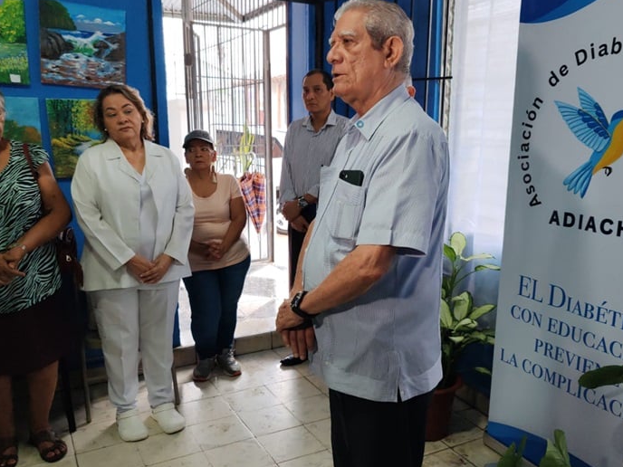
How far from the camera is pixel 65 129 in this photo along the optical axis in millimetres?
2741

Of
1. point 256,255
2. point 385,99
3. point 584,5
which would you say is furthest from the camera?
point 256,255

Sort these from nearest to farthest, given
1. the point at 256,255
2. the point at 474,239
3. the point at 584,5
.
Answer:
the point at 584,5, the point at 474,239, the point at 256,255

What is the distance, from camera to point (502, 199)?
2354mm

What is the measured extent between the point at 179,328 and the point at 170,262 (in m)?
1.24

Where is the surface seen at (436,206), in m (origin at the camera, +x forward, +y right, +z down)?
(1.30, 0.31, -0.07)

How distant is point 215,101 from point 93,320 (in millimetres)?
2289

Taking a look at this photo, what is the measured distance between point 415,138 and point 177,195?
153 centimetres

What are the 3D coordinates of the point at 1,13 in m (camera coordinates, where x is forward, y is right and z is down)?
(2.52, -1.41, -1.01)

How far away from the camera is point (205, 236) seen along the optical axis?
9.51 ft

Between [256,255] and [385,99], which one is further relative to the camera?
[256,255]

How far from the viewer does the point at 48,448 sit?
236cm

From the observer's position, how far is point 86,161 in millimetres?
2325

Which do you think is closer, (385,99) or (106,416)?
(385,99)

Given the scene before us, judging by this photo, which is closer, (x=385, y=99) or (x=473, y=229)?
(x=385, y=99)

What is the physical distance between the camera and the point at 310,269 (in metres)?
1.39

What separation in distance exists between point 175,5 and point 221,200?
207 centimetres

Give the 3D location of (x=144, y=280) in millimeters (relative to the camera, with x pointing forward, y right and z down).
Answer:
(2376, -728, 204)

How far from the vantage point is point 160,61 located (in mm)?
2909

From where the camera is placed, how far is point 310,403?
2.80 meters

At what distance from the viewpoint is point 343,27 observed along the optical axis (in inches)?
50.8

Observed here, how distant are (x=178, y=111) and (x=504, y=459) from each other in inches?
175

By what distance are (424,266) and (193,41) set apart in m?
3.23
